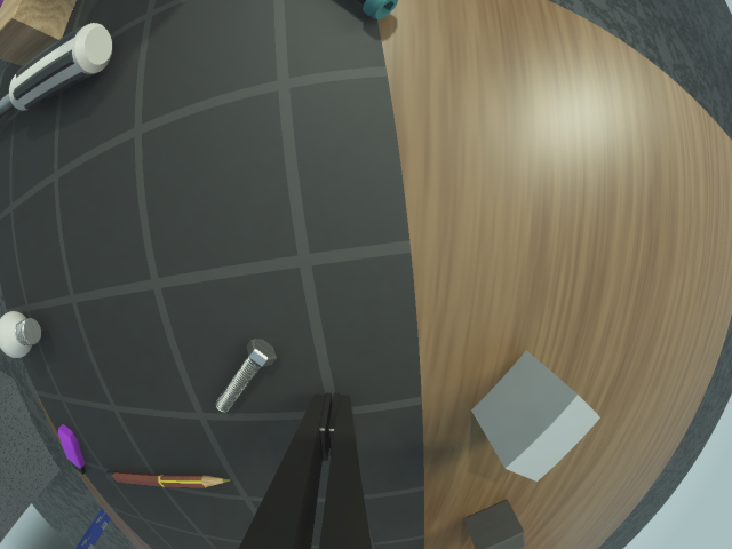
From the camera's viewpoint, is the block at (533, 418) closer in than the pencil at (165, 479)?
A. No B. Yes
B
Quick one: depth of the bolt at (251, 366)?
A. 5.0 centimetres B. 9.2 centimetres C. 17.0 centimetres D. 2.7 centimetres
B
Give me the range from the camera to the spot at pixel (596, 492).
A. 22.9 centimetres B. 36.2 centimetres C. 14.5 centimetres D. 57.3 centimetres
C
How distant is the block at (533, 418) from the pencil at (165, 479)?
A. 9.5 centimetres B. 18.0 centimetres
B
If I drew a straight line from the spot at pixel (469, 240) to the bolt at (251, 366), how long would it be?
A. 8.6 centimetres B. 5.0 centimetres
A
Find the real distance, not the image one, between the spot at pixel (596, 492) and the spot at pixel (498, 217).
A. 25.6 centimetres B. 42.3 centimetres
A
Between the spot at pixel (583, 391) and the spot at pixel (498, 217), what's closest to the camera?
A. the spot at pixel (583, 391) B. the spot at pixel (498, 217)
B
